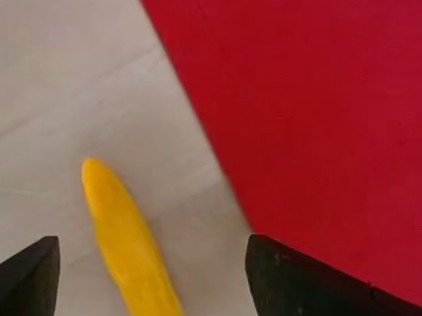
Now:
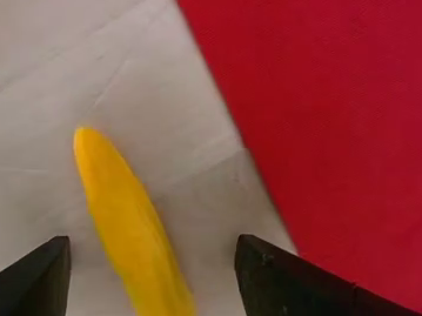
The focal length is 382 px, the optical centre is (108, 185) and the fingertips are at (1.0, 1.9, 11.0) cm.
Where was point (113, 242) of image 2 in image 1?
[112, 256]
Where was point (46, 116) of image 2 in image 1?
[57, 149]
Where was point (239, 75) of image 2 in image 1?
[219, 118]
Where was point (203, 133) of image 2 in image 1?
[190, 165]
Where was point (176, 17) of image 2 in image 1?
[168, 70]
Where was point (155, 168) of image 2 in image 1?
[150, 194]
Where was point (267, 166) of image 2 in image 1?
[243, 194]
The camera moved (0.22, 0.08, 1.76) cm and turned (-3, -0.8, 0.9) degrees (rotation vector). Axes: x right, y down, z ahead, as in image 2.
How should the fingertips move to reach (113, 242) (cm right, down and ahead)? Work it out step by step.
Match in image 1: (112, 256)
Lens distortion: small
Corrected for the turn = (112, 256) rotated by (3, 0.8, -0.9) degrees = (118, 235)
Disparity in y = 235 - 242 = -7 px, too small to triangulate
Depth ≈ 9.9 cm
Right of the camera = (x - centre x) · depth / focal length = (113 - 108) · 9.9 / 382 = 0.1 cm
Down from the camera = (y - centre y) · depth / focal length = (242 - 185) · 9.9 / 382 = 1.5 cm
From the fingertips = (right, down, depth) - fingertips = (0.1, 1.5, 9.9) - (1.0, 1.9, 11.0) = (-0.9, -0.4, -1.1) cm
If I closed now, would that point be between the fingertips? yes
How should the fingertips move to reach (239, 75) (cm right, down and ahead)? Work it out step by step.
Match in image 1: (219, 118)
Lens distortion: small
Corrected for the turn = (219, 118) rotated by (3, 0.8, -0.9) degrees = (225, 95)
Disparity in y = 95 - 75 = 20 px
Pixels from centre = 95 - 185 = -90 px
Depth = (focal length · move down - pixels from centre · move ahead) / disparity = (382 · 0.08 - (-90) · 1.76) / 20 = (30.56 - (-158.4)) / 20 = 188.96 / 20 = 9.4 cm
Right of the camera = (x - centre x) · depth / focal length = (239 - 108) · 9.4 / 382 = 3.2 cm
Down from the camera = (y - centre y) · depth / focal length = (75 - 185) · 9.4 / 382 = -2.7 cm
From the fingertips = (right, down, depth) - fingertips = (3.2, -2.7, 9.4) - (1.0, 1.9, 11.0) = (2.2, -4.6, -1.6) cm
If I closed now, would that point be between the fingertips? no
